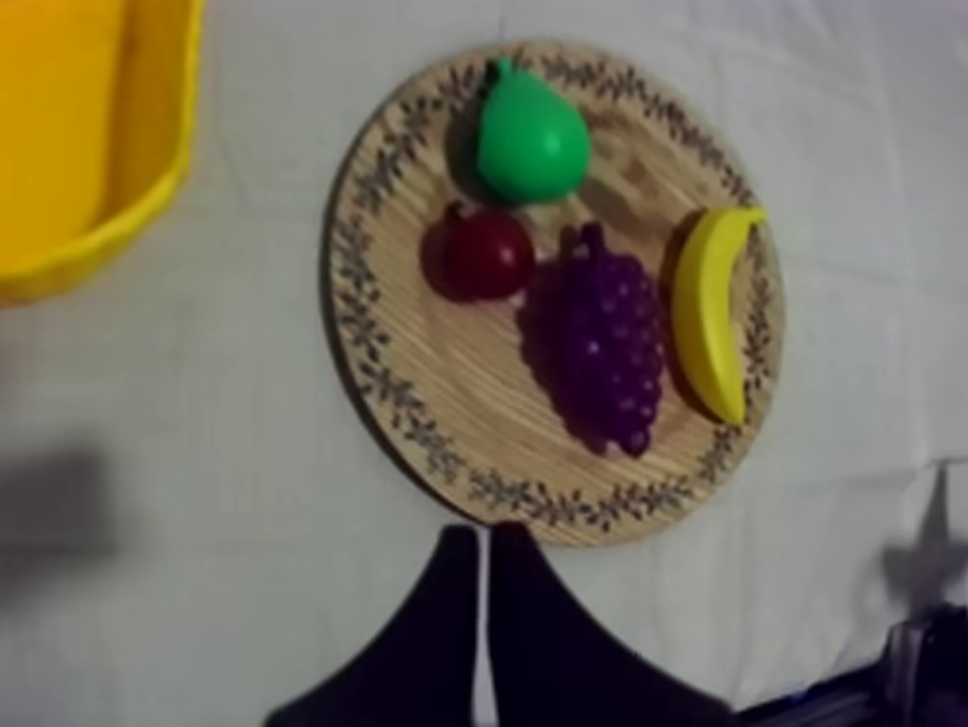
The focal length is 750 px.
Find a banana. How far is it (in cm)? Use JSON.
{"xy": [708, 310], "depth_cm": 45.4}
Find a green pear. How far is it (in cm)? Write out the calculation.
Pixel: (528, 140)
Edge pixels: (481, 111), (583, 178)
Size in pixels = √((583 − 481)² + (178 − 111)²) = 122 px
Real size ≈ 6.9 cm
Distance from the camera = focal length × real size ÷ size in pixels = 750 × 6.9 ÷ 122 = 42.4 cm
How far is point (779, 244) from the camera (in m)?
0.540
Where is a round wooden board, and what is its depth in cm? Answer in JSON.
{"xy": [437, 397], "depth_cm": 41.2}
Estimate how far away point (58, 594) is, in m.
0.330
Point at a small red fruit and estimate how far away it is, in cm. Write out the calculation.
Pixel: (480, 252)
Edge pixels: (441, 255), (534, 255)
Size in pixels = 534 − 441 = 93 px
Real size ≈ 5.0 cm
Distance from the camera = focal length × real size ÷ size in pixels = 750 × 5.0 ÷ 93 = 40.3 cm
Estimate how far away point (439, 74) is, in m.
0.430
